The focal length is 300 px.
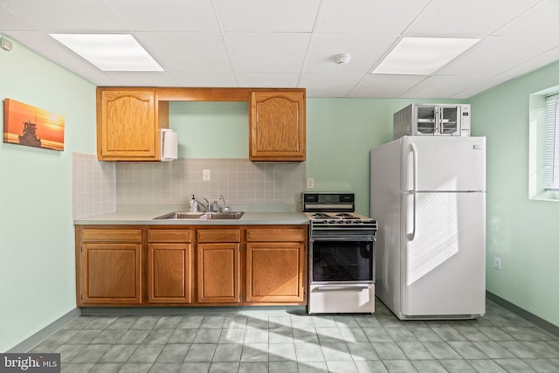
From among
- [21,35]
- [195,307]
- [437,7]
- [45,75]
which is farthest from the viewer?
[195,307]

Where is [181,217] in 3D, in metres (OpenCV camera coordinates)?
(-1.07, 0.33, 3.24)

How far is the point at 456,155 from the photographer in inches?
103

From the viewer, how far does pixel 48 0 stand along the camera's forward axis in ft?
5.35

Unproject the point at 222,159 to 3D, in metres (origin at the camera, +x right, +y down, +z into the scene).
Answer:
(-0.66, -0.31, 3.44)

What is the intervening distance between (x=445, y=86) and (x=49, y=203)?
3.78 metres

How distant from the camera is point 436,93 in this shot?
328cm

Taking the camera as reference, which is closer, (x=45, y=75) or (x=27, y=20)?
(x=27, y=20)

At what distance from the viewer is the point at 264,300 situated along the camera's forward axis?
2811 millimetres

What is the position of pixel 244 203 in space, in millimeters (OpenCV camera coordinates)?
(-397, 201, 3441)

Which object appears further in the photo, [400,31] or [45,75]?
[45,75]

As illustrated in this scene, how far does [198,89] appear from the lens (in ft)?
10.1

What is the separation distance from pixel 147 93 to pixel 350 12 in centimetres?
218

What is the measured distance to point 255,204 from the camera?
3.44m

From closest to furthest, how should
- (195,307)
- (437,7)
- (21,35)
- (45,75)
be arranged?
(437,7)
(21,35)
(45,75)
(195,307)

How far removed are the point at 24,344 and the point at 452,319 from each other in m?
3.44

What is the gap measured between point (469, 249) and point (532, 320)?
0.83 meters

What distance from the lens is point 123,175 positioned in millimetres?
3395

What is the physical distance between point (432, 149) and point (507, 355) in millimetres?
1637

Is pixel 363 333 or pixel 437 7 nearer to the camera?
pixel 437 7

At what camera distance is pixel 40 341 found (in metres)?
2.30

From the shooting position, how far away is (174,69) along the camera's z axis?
2.59 meters

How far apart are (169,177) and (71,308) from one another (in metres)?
1.53
